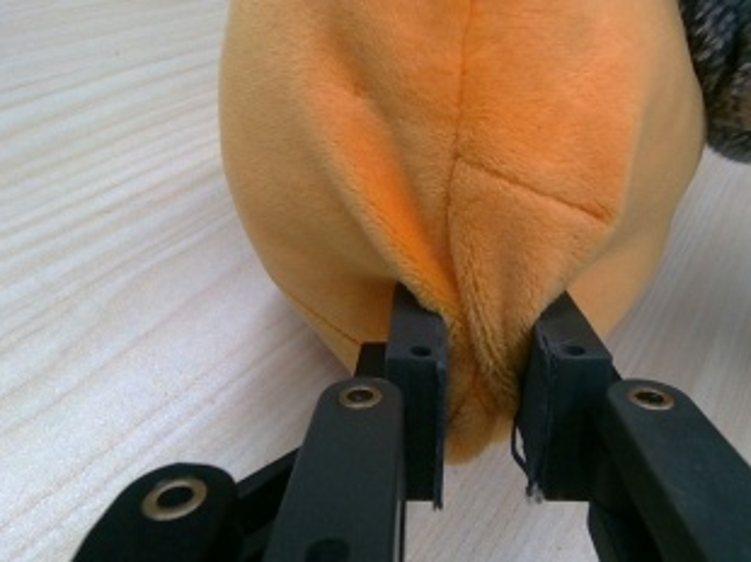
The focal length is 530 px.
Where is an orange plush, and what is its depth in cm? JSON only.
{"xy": [461, 139], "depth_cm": 8.2}
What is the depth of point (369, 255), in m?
0.09
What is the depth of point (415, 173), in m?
0.08
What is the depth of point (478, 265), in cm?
8.1
